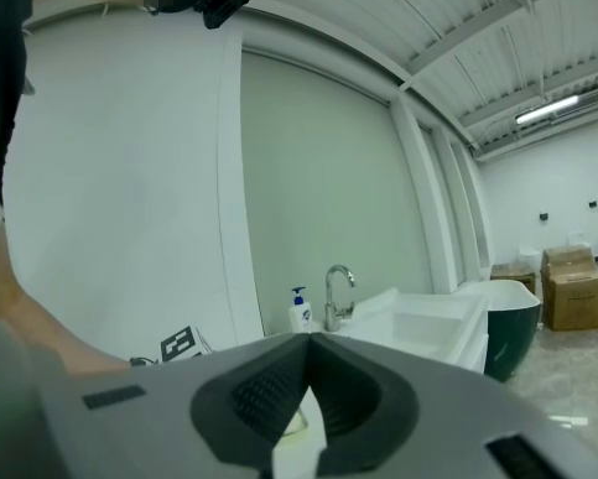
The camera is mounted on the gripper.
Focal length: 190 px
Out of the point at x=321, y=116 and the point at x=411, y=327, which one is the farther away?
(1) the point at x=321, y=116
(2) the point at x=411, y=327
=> 1
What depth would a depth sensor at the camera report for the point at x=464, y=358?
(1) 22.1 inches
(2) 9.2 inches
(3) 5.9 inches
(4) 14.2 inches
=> 4
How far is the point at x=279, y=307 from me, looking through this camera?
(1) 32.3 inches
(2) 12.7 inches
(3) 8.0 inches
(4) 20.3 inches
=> 1
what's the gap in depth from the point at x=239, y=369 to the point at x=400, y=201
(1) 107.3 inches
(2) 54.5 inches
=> 2
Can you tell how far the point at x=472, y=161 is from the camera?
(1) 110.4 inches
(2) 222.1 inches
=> 1
